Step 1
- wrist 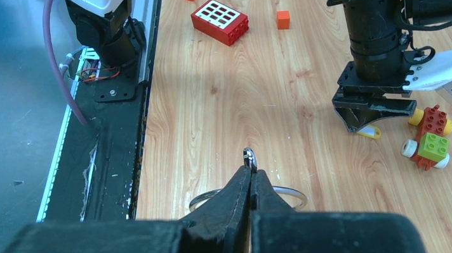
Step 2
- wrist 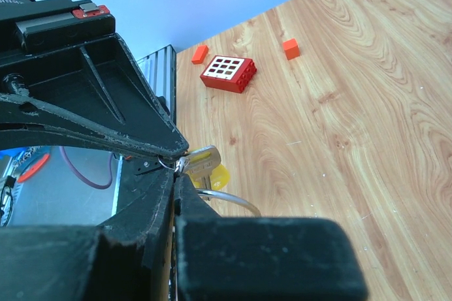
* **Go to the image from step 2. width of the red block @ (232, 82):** 7.1 centimetres.
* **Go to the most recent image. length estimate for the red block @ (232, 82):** 10.2 centimetres.
